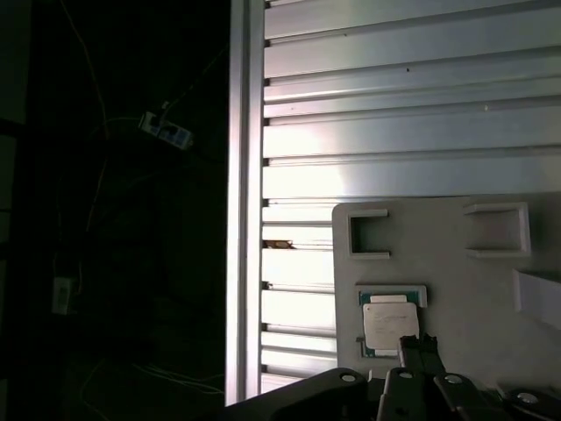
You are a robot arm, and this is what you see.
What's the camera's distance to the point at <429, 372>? 116 millimeters
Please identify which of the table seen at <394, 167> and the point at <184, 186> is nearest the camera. the table seen at <394, 167>
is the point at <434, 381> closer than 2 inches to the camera nope
